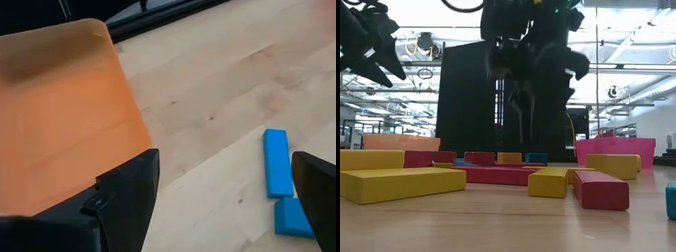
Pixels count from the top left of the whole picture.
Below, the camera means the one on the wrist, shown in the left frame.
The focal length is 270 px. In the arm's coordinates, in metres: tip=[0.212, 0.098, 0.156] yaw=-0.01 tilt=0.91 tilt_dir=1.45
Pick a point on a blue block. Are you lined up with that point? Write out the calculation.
Blue block: at (277, 162)
Going straight down, the gripper lands at: (189, 232)
Gap right in the image ≈ 0.093 m
Gap up in the image ≈ 0.069 m
Image right, in the arm's axes = (cos(yaw), sin(yaw)) = (cos(-0.01), sin(-0.01)) = (1.000, -0.010)
Image up, in the arm's axes = (-sin(yaw), cos(yaw)) = (0.010, 1.000)
Move = gap right * image right + gap up * image up = 0.093 * (1.000, -0.010) + 0.069 * (0.010, 1.000) = (0.094, 0.068) m
Goal = tip + move = (0.212, 0.098) + (0.094, 0.068) = (0.306, 0.166) m
Distance to move = sqrt(0.094^2 + 0.068^2) = 0.116 m
Lined up (within 0.02 m)? 0.116 >= 0.02, so no
